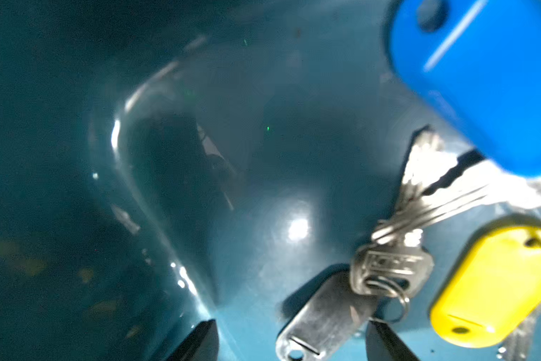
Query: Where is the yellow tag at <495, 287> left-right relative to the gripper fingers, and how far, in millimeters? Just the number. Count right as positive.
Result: 60
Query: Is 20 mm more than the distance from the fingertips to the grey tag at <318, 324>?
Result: yes
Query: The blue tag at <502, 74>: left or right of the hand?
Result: right
